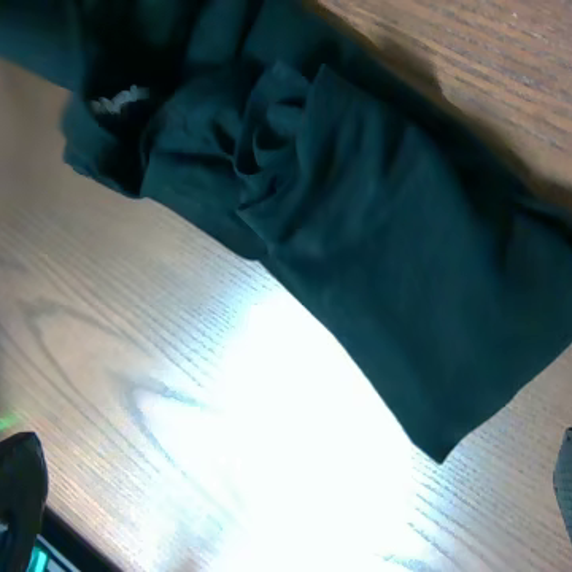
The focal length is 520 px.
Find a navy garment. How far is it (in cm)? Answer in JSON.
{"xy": [240, 119], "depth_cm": 28.9}
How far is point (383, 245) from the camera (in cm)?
27.3
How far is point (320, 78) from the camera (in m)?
0.26
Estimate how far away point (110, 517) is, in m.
0.44
